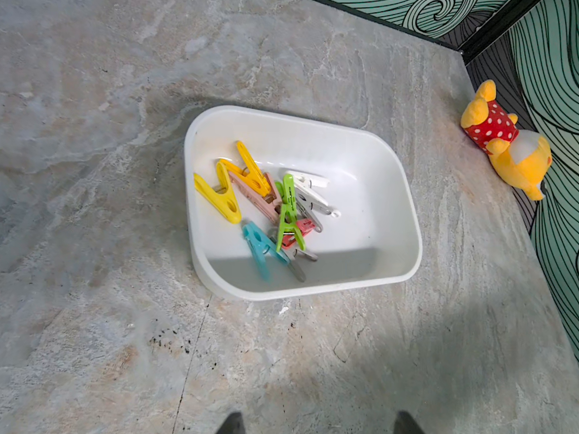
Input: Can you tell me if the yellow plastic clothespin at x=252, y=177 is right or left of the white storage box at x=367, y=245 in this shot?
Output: left
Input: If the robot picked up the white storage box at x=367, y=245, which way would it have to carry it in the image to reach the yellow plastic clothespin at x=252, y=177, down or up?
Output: up
